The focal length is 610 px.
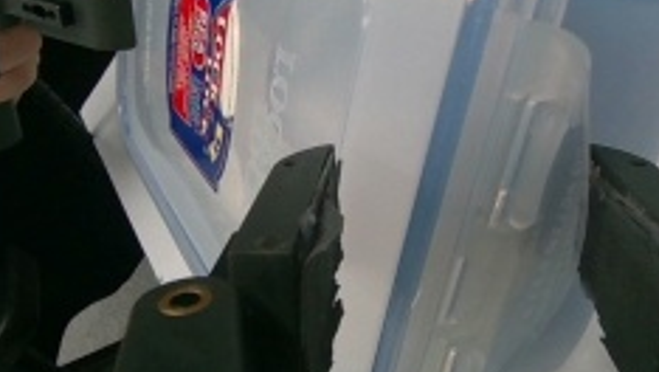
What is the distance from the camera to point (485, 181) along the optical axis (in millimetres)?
81

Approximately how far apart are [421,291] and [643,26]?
56 millimetres

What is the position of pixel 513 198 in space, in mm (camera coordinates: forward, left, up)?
(85, -26, -2)

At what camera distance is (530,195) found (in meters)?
0.086

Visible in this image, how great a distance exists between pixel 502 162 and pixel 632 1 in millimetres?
35

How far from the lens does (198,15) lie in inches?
7.85

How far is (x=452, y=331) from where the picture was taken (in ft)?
0.300

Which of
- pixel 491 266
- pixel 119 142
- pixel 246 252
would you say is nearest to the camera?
pixel 246 252

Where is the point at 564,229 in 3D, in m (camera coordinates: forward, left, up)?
(0.095, -0.038, -0.007)

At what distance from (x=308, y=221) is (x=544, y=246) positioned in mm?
42

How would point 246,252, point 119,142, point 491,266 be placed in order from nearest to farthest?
point 246,252
point 491,266
point 119,142

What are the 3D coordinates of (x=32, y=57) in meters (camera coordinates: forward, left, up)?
(0.288, 0.131, 0.057)

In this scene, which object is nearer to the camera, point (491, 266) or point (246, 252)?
point (246, 252)

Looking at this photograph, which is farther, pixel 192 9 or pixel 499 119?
pixel 192 9

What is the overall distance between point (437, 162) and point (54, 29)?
0.183 meters

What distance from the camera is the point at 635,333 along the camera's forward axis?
7.6cm

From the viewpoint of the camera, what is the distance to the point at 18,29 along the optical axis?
271mm

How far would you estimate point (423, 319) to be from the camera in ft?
0.289

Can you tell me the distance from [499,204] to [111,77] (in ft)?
1.278

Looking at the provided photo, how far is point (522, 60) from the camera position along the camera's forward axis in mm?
74

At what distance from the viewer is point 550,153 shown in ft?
0.275

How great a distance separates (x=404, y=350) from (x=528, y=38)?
0.155 ft
